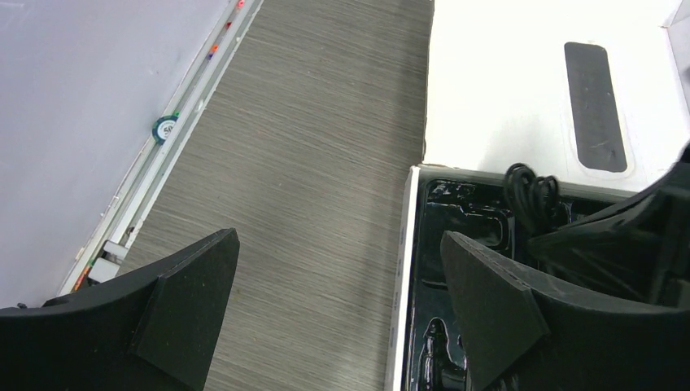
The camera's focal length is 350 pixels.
The side of the gripper that the box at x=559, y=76 is on is the right.
Counting only the direction the gripper points, the box is ahead of the jaw tips by 23 cm.
